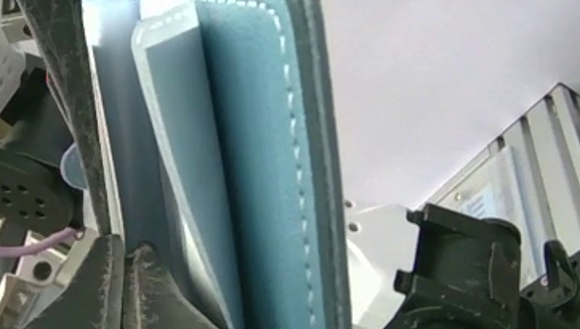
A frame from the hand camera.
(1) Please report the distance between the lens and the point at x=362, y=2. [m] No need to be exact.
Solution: 0.67
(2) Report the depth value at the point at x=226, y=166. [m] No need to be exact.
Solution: 0.12
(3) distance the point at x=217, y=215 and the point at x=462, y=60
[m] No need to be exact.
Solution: 0.61
